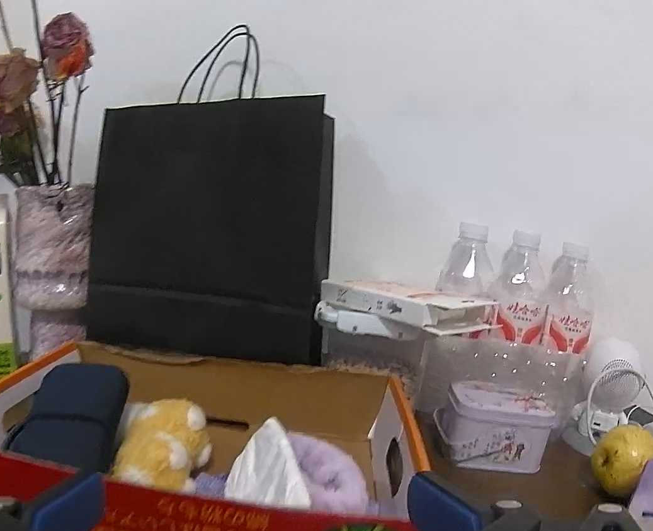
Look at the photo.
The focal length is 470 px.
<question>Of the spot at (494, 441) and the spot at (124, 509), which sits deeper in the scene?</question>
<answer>spot at (494, 441)</answer>
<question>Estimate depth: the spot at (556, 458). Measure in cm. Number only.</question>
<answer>43.5</answer>
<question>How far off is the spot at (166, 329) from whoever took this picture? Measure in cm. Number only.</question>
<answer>46.2</answer>
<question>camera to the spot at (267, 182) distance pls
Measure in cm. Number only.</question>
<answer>43.6</answer>
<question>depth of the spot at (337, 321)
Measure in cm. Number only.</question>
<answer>43.6</answer>
